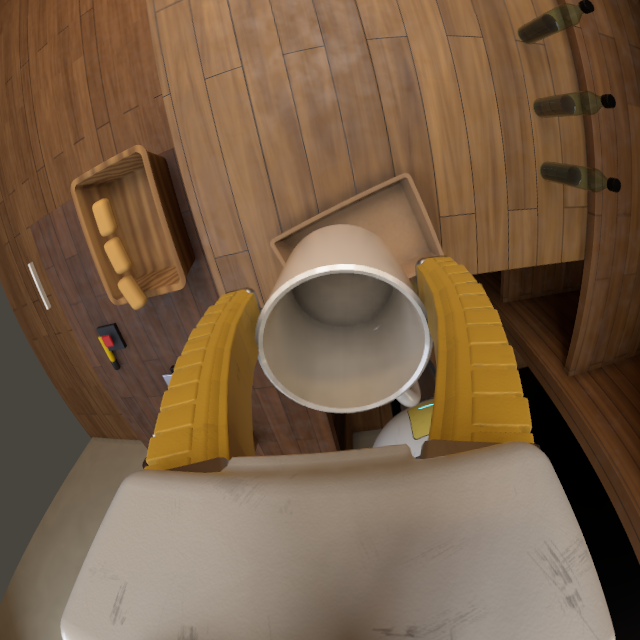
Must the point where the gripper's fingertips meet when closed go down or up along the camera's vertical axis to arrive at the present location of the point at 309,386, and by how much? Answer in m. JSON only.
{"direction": "down", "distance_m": 0.051}

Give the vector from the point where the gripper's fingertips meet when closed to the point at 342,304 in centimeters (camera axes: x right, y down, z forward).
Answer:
(0.8, 0.0, 7.7)

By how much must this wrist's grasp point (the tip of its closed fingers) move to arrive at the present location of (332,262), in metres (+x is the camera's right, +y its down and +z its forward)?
(-0.004, -0.014, -0.028)

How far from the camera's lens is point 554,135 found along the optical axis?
0.47m

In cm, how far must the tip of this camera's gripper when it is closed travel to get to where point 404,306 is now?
5.6

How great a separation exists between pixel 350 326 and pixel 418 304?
0.374 feet

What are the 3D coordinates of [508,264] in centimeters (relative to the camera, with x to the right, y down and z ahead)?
(42.3, -12.5, 62.2)

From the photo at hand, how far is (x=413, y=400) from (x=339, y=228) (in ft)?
0.40

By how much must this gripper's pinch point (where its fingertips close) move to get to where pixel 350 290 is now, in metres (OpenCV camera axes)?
(0.014, -0.011, 0.071)

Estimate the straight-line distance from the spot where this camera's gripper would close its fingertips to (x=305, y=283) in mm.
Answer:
74

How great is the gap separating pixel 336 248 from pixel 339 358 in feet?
0.28

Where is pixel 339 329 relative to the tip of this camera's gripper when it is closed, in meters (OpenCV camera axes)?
(0.006, 0.019, 0.083)

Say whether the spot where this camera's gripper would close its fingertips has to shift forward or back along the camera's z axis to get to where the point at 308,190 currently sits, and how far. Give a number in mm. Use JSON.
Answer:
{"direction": "forward", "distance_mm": 413}

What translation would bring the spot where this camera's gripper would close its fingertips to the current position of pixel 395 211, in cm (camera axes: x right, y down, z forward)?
(13.9, -20.1, 42.0)

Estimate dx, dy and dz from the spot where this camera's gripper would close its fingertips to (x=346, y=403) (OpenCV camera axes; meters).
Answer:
(0.006, 0.060, 0.013)

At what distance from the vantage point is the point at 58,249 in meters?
0.84

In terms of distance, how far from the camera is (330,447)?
1.19 metres

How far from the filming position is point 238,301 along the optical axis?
0.15m

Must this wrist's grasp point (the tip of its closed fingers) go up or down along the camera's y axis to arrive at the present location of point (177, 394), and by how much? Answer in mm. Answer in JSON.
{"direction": "down", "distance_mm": 35}

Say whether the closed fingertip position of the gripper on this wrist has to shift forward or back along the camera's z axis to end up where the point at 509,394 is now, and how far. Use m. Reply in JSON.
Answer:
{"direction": "back", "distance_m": 0.103}
